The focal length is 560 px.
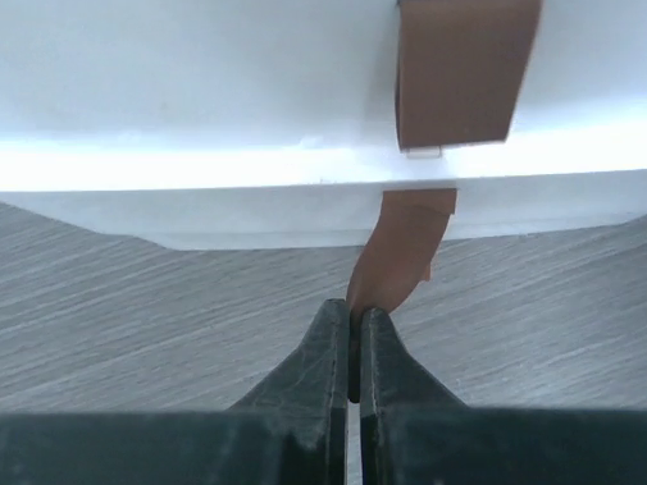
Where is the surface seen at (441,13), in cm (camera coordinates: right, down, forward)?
(1.7, -3.4, 8.0)

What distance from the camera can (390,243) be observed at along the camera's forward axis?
0.143 meters

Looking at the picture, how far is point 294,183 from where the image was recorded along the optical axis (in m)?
0.131

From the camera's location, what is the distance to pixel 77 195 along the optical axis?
14.0 cm

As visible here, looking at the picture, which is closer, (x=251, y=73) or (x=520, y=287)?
(x=251, y=73)

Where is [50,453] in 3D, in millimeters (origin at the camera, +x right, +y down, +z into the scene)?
(-16, 12, 33)

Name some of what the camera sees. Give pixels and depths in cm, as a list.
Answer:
- white drawer box (126,79): 10.5 cm

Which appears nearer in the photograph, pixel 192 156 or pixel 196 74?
pixel 196 74

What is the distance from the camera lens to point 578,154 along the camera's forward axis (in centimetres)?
11.8

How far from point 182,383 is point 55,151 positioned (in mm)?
178

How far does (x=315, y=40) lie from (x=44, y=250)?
26.0 cm

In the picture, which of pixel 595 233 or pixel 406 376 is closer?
pixel 406 376

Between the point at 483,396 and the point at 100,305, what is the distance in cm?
20.2

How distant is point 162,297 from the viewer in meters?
0.293

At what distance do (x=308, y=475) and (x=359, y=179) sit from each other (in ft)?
0.307

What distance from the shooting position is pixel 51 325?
11.68 inches

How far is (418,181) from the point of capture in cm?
12.8

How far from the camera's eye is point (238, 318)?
0.288 m
